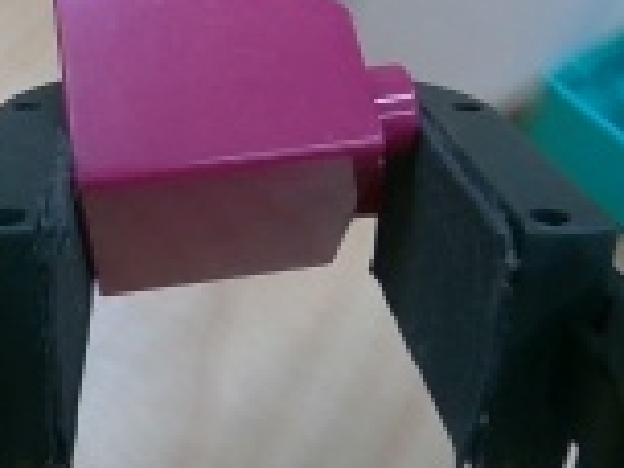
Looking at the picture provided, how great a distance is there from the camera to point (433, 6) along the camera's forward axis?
15.6cm

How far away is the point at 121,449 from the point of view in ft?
0.504

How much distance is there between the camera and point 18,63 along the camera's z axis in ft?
0.644

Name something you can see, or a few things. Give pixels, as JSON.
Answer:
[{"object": "magenta slope block", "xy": [207, 117]}]

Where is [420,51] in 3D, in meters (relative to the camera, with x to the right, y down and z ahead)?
(0.019, -0.034, 0.167)

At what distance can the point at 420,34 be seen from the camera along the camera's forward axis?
0.163 meters

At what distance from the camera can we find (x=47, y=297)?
0.076 metres

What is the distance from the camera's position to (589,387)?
8.2 centimetres

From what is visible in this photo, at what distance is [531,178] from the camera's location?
87 mm

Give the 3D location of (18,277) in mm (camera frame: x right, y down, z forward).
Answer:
(-25, 4, 74)

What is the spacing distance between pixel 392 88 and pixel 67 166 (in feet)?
0.119

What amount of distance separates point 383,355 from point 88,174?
0.094 m

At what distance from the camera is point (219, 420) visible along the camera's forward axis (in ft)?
0.521

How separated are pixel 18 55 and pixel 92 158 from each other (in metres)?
0.124

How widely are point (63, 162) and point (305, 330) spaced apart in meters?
0.089
